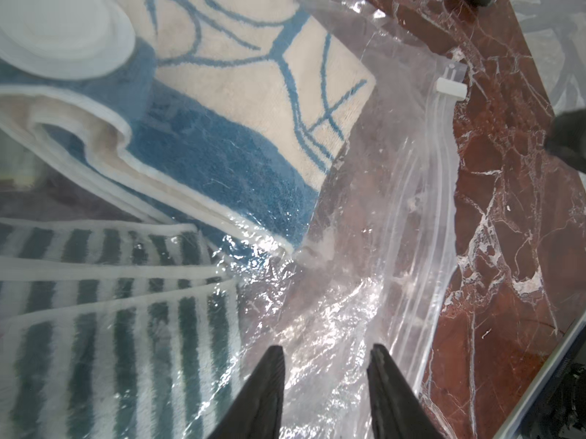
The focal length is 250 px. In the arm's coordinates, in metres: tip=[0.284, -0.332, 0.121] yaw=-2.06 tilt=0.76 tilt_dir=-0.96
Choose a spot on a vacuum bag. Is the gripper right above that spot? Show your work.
Vacuum bag: pixel (375, 235)
Going straight down, the gripper lands at: (273, 313)
Error right in the picture: about 0.093 m
Error up in the picture: about 0.060 m
Picture right, in the arm's axes = (cos(yaw), sin(yaw)) = (cos(-2.06), sin(-2.06)) = (-0.470, -0.883)
Picture up, in the arm's axes = (-sin(yaw), cos(yaw)) = (0.883, -0.470)
Move = error right * picture right + error up * picture up = 0.093 * (-0.470, -0.883) + 0.060 * (0.883, -0.470) = (0.009, -0.110) m
New position = tip + move = (0.284, -0.332) + (0.009, -0.110) = (0.293, -0.442) m
Length of the move = sqrt(0.009^2 + (-0.110)^2) = 0.110 m
Lined up (within 0.02 m)? 0.110 >= 0.02, so no
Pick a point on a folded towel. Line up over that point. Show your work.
Folded towel: pixel (251, 87)
Going straight down, the gripper lands at: (273, 313)
Error right in the picture: about -0.030 m
Error up in the picture: about 0.141 m
Picture right, in the arm's axes = (cos(yaw), sin(yaw)) = (cos(-2.06), sin(-2.06)) = (-0.470, -0.883)
Picture up, in the arm's axes = (-sin(yaw), cos(yaw)) = (0.883, -0.470)
Move = error right * picture right + error up * picture up = -0.030 * (-0.470, -0.883) + 0.141 * (0.883, -0.470) = (0.139, -0.040) m
New position = tip + move = (0.284, -0.332) + (0.139, -0.040) = (0.423, -0.372) m
Length of the move = sqrt(0.139^2 + (-0.040)^2) = 0.145 m
Lined up before moving (within 0.02 m)? 0.145 >= 0.02, so no
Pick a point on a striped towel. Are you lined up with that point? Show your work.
Striped towel: pixel (90, 342)
Going straight down, the gripper lands at: (273, 313)
Error right in the picture: about -0.099 m
Error up in the picture: about -0.003 m
Picture right, in the arm's axes = (cos(yaw), sin(yaw)) = (cos(-2.06), sin(-2.06)) = (-0.470, -0.883)
Picture up, in the arm's axes = (-sin(yaw), cos(yaw)) = (0.883, -0.470)
Move = error right * picture right + error up * picture up = -0.099 * (-0.470, -0.883) + (-0.003) * (0.883, -0.470) = (0.044, 0.089) m
New position = tip + move = (0.284, -0.332) + (0.044, 0.089) = (0.328, -0.243) m
Length of the move = sqrt(0.044^2 + 0.089^2) = 0.099 m
Lined up (within 0.02 m)? 0.099 >= 0.02, so no
